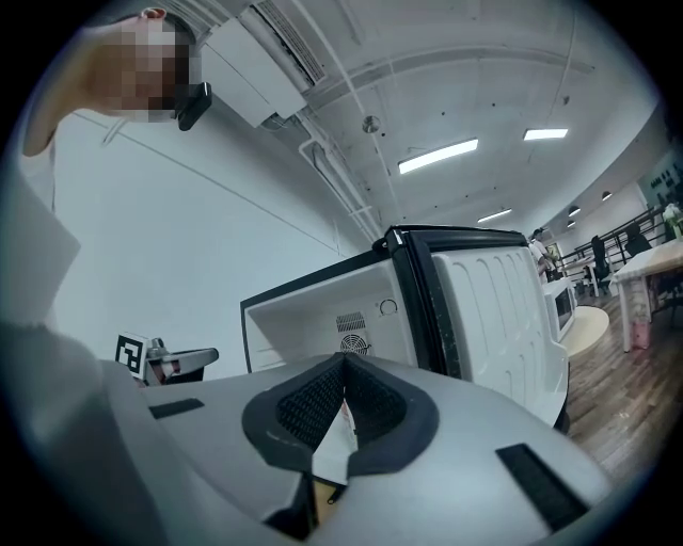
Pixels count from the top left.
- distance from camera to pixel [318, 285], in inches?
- ~11 in
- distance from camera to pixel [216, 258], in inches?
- ~31 in
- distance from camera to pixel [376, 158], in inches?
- ~102 in
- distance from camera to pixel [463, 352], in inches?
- ~5 in
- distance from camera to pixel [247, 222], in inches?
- ~42 in
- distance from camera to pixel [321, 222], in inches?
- ~90 in
